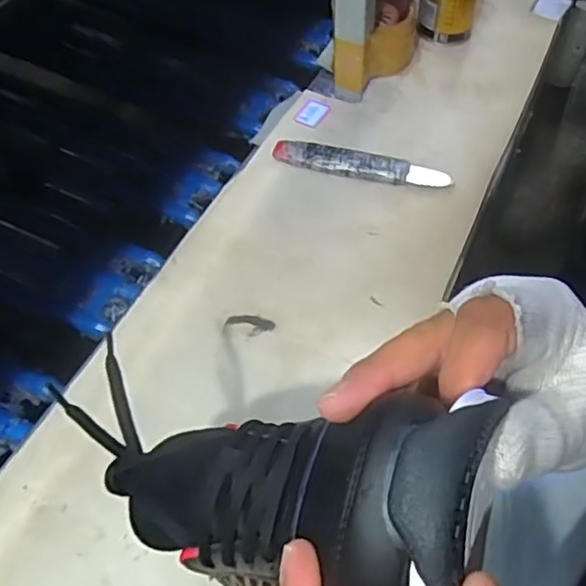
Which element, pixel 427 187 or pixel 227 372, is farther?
pixel 427 187

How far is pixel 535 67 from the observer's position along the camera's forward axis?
66.2 centimetres

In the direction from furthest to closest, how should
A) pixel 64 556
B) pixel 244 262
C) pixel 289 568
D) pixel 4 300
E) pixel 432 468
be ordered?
pixel 4 300
pixel 244 262
pixel 64 556
pixel 289 568
pixel 432 468

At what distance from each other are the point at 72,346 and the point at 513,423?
46.2 cm

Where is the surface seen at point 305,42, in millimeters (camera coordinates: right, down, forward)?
(20, -328, 802)

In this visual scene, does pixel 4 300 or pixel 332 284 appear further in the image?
pixel 4 300

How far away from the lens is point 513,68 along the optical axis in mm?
661

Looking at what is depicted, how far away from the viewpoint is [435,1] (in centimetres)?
63.6

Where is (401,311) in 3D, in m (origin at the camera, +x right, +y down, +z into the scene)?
(0.090, 0.014, 0.498)

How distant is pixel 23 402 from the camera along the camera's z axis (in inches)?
21.88

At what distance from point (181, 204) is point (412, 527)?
1.730 feet

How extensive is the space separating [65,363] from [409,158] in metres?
0.350

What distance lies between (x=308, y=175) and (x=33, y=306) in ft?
0.897

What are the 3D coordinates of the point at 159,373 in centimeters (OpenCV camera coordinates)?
(-9.0, 5.6, 47.9)

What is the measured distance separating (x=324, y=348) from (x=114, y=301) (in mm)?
215

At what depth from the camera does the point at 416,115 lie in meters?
0.617

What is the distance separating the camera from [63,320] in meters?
0.604

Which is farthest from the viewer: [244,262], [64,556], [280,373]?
[244,262]

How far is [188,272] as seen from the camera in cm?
52.9

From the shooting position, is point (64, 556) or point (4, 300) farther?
point (4, 300)

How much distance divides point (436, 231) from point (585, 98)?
1.353 m

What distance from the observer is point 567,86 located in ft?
5.280

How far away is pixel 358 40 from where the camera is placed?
58.1 centimetres
